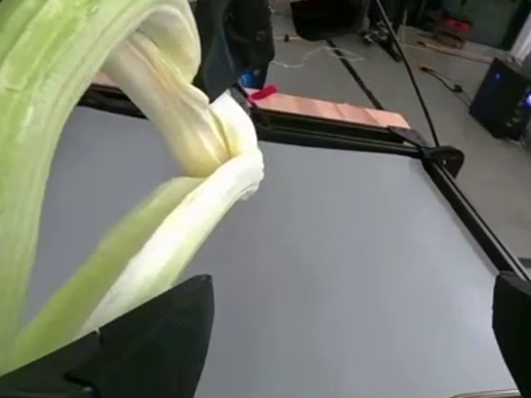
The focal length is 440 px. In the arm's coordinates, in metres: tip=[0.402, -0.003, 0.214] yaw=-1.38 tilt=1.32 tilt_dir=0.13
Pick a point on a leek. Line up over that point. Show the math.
Leek: pixel (60, 32)
Where the gripper would land: below the image
Gap right in the image ≈ -0.076 m
Gap up in the image ≈ 0.014 m
Image right, in the arm's axes = (cos(yaw), sin(yaw)) = (cos(-1.38), sin(-1.38)) = (0.190, -0.982)
Image up, in the arm's axes = (-sin(yaw), cos(yaw)) = (0.982, 0.190)
Move = gap right × image right + gap up × image up = -0.076 × (0.190, -0.982) + 0.014 × (0.982, 0.190) = (-0.001, 0.077) m
Target = tip + move = (0.402, -0.003) + (-0.001, 0.077) = (0.401, 0.074) m
Length of the move = √((-0.001)² + 0.077²) = 0.077 m
Already lined up (within 0.02 m)? 0.077 ≥ 0.02, so no
